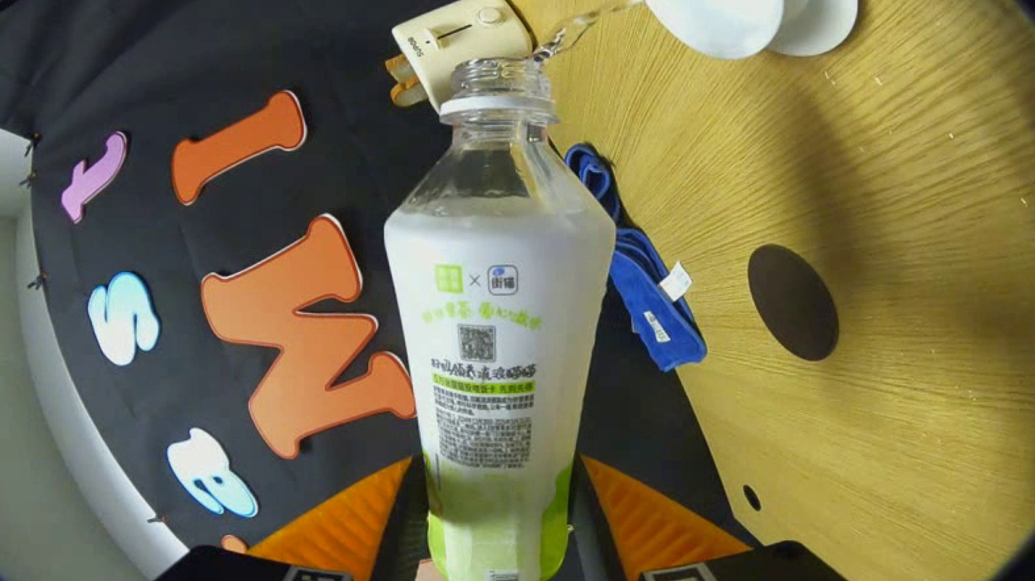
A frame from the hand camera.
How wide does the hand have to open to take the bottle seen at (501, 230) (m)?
0.050 meters.

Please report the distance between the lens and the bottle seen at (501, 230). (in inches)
3.4 inches.

